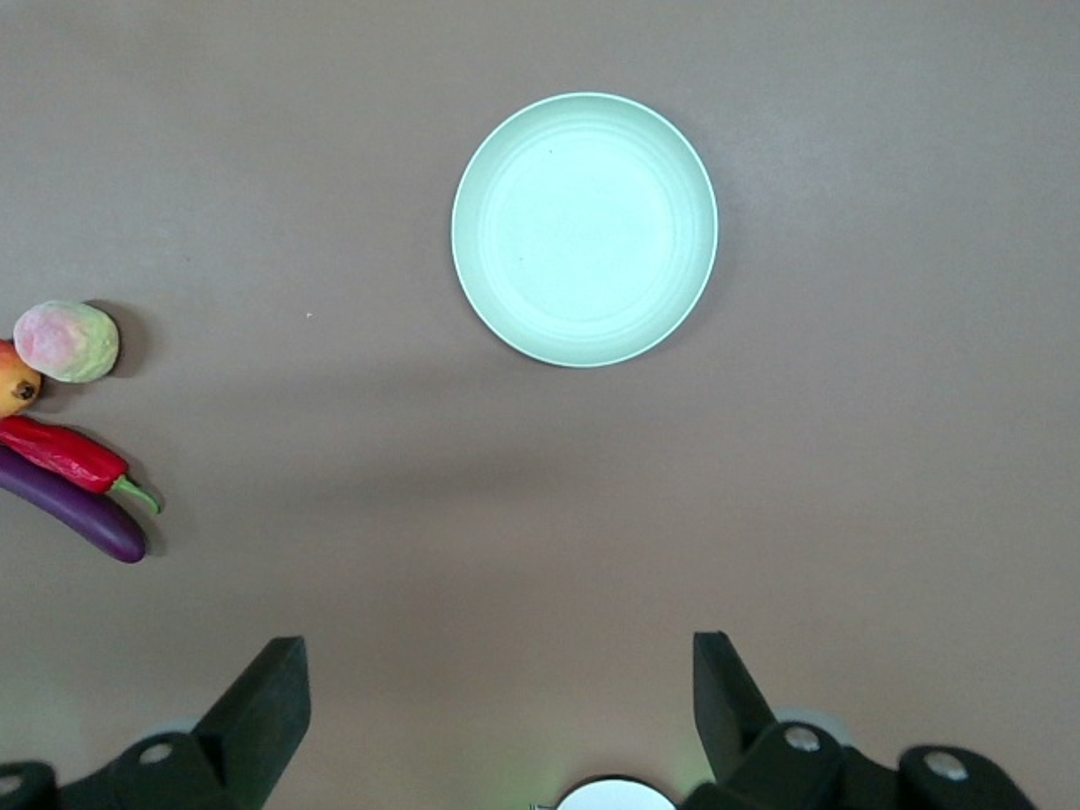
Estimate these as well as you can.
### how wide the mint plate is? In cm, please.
22.8

